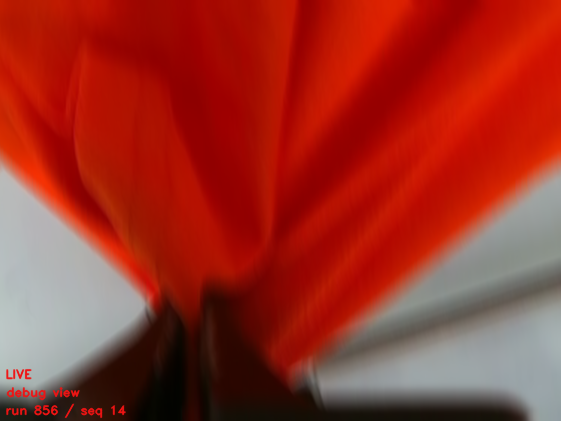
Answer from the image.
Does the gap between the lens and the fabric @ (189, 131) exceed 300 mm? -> No.
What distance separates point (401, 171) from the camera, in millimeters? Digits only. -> 183
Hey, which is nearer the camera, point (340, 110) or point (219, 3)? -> point (219, 3)
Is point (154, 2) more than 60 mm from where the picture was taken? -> Yes.
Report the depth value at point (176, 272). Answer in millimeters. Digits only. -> 138
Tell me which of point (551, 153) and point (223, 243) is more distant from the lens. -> point (551, 153)
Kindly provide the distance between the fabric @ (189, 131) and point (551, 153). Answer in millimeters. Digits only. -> 134
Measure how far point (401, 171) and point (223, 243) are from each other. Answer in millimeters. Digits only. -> 64
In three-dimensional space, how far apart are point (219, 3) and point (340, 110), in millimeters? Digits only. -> 49
